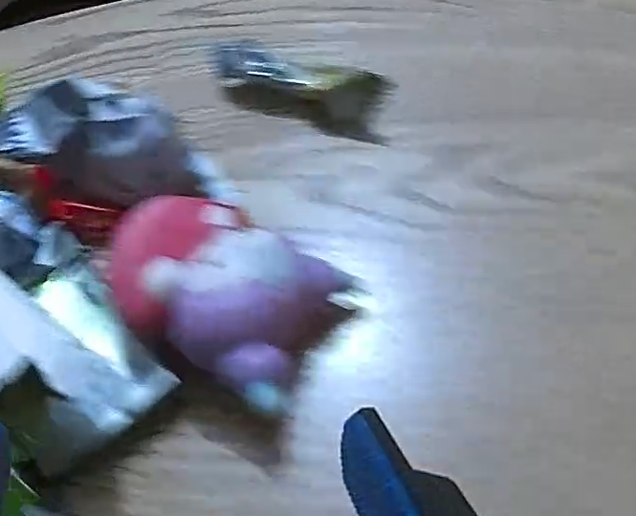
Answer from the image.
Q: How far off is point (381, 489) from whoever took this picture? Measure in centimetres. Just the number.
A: 9.8
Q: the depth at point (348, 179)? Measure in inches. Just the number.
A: 9.1
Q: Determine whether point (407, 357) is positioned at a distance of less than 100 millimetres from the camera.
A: No.
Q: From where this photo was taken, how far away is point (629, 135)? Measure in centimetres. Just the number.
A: 23.8
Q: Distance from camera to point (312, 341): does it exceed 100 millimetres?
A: Yes.
